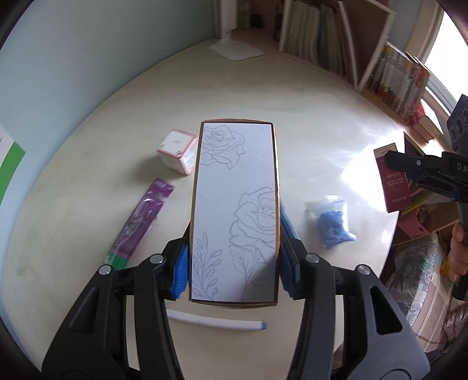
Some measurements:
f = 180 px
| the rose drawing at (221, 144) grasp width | 2.6 cm |
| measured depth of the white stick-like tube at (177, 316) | 19.3 cm |
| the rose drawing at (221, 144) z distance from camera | 10.6 cm |
